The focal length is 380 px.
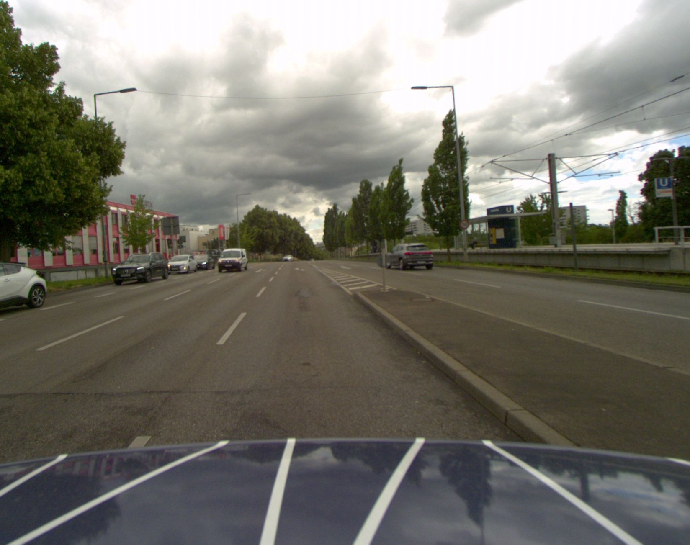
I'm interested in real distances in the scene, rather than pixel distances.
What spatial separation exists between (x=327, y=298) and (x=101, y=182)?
12.9 metres

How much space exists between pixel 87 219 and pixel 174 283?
5561 mm

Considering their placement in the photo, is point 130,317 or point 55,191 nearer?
point 130,317

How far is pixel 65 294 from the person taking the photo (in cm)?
1542

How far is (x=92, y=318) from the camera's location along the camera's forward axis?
919cm

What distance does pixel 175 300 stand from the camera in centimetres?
1215

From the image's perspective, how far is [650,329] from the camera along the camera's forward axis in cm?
767

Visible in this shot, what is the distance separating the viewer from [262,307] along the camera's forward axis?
1059 centimetres

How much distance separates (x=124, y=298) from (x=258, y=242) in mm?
60275

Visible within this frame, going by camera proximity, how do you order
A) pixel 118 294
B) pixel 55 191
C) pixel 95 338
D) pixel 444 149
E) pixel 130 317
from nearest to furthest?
1. pixel 95 338
2. pixel 130 317
3. pixel 55 191
4. pixel 118 294
5. pixel 444 149

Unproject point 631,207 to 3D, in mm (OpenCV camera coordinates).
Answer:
(43426, -10252, 65366)

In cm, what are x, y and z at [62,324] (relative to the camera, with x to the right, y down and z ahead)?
(-683, 127, 839)

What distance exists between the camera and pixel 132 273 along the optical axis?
60.9ft

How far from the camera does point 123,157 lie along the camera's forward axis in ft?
53.5

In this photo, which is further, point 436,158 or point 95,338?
point 436,158

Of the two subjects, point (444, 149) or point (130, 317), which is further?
point (444, 149)

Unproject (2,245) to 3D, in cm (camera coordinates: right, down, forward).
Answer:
(-1480, -112, 1446)

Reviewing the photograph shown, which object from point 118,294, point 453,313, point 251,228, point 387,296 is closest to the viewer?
point 453,313

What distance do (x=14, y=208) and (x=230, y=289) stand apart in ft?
27.4

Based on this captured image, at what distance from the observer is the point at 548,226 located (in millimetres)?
48138

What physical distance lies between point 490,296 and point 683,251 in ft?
38.9

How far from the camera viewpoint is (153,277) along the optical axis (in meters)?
19.9

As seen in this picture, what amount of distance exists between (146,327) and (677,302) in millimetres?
12579
